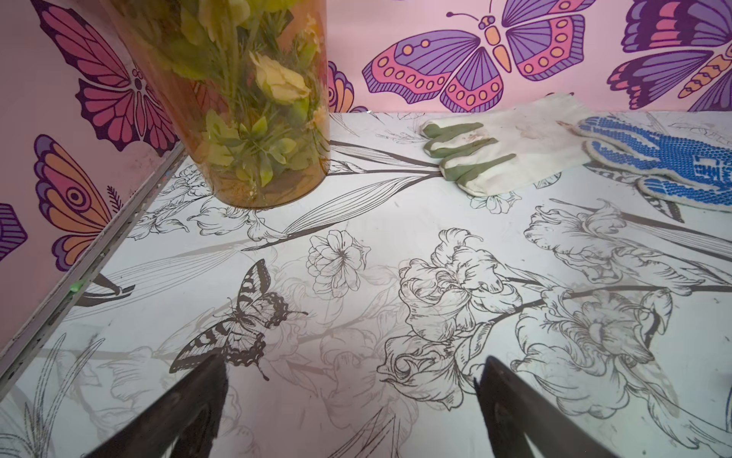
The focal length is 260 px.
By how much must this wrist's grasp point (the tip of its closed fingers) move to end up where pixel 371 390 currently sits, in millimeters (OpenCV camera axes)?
(10, 45, 62)

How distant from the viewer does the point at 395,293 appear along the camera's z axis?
198 millimetres

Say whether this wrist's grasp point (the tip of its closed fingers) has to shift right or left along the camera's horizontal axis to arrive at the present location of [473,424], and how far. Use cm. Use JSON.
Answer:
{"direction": "right", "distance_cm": 6.7}

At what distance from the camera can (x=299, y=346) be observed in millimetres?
175

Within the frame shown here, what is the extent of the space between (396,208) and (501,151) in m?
0.154

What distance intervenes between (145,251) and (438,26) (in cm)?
42.2

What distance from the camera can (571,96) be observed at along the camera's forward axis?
372 mm

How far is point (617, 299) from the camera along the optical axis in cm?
19.1

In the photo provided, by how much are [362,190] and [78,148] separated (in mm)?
303

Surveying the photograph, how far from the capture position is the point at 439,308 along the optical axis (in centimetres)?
19.0

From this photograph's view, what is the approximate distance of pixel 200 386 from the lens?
78 millimetres

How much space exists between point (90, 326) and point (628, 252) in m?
0.430

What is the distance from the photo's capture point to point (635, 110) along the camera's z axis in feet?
1.353

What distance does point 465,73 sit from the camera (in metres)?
0.384

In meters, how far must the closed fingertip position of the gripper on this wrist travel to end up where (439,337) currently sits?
0.102

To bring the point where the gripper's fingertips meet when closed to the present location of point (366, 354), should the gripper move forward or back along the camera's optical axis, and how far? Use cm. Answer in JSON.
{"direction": "forward", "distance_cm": 7.5}

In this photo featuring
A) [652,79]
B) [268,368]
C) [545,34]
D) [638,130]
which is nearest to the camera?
[268,368]

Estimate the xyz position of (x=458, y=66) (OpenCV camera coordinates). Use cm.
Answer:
(15.3, -21.7, 37.7)

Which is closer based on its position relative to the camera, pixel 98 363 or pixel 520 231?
pixel 98 363

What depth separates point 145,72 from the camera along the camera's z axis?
0.183 metres

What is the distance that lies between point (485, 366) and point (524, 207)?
0.212 m

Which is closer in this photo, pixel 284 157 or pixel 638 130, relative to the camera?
pixel 284 157

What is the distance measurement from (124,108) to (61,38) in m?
0.077

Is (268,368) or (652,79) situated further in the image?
(652,79)

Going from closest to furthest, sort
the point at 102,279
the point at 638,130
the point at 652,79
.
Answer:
the point at 102,279 → the point at 638,130 → the point at 652,79

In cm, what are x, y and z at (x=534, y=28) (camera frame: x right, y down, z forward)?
(24.2, -24.6, 34.5)

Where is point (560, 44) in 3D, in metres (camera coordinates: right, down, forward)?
(0.287, -0.234, 0.356)
